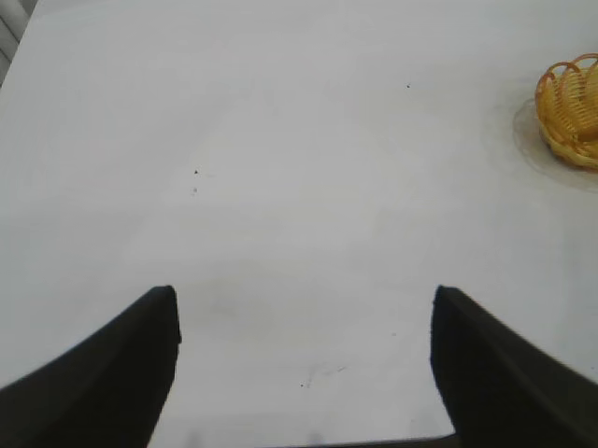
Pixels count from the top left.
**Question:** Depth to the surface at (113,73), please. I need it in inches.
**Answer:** about 19.1 inches

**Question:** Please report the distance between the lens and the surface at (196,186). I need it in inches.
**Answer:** about 16.3 inches

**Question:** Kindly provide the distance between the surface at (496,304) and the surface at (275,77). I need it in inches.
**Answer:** about 11.6 inches

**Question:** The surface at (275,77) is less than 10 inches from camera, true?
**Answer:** no

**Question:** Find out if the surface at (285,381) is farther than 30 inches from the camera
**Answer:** no

